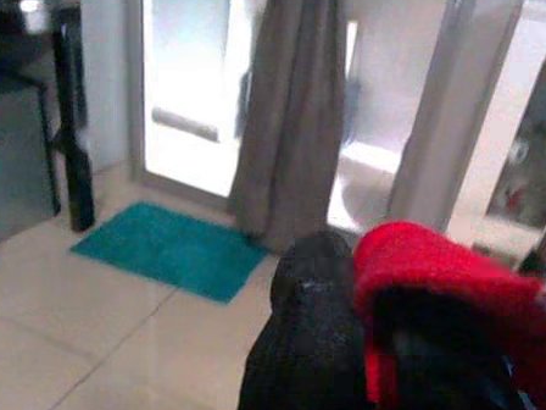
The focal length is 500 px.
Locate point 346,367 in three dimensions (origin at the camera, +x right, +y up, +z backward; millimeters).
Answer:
(9, -20, -60)

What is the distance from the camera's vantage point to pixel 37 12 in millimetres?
1255

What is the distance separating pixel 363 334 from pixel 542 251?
1.222 ft

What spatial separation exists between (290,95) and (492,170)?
0.575m

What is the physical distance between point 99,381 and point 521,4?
3.734ft

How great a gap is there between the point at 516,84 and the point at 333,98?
508mm

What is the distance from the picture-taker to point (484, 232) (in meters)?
0.959

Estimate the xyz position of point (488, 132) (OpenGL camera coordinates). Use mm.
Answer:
(397, 134, -885)

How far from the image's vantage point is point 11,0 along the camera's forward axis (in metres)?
1.194

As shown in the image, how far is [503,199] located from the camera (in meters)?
0.956

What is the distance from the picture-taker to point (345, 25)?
1.191 metres

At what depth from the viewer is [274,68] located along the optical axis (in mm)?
1273

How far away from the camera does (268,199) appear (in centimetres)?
143.9

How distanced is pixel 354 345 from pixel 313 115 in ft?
4.110

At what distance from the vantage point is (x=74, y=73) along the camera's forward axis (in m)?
1.411

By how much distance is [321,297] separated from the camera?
0.067 m

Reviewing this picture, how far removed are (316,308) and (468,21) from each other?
1.282 meters

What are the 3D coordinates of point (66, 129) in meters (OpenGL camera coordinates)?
(-0.583, 0.212, -1.474)
